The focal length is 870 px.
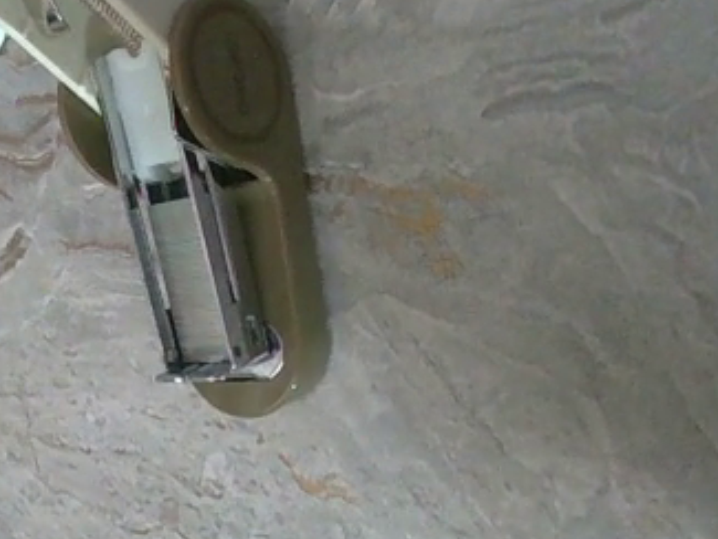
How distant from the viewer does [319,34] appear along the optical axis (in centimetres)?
13.5

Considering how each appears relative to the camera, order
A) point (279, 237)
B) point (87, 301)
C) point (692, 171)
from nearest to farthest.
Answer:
point (692, 171) < point (279, 237) < point (87, 301)

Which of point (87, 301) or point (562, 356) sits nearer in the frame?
point (562, 356)

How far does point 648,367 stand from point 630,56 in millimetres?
39

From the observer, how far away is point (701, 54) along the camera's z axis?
0.357 ft

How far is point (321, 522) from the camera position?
14.6 cm

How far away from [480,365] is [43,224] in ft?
0.323

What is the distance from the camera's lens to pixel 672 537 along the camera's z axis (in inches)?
4.61

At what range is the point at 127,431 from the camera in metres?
0.169

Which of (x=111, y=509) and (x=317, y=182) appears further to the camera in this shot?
(x=111, y=509)

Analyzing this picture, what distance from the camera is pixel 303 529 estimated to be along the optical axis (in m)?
0.148

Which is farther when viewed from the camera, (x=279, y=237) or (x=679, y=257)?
(x=279, y=237)

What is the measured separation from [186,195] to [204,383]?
35 millimetres

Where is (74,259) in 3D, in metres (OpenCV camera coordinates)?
(-0.058, -0.002, 0.171)

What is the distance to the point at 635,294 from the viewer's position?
0.380ft

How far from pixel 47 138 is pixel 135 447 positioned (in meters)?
0.066

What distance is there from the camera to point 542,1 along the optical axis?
4.62 inches

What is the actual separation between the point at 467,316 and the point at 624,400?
0.078ft

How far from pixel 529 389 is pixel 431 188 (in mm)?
32

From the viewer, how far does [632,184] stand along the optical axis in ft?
0.375

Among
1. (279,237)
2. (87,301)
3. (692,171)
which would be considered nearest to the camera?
(692,171)

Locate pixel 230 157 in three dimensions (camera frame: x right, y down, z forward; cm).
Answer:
(-1.9, -1.6, 12.5)

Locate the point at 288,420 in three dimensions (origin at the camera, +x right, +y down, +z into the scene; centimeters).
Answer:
(-1.2, 2.6, 14.7)
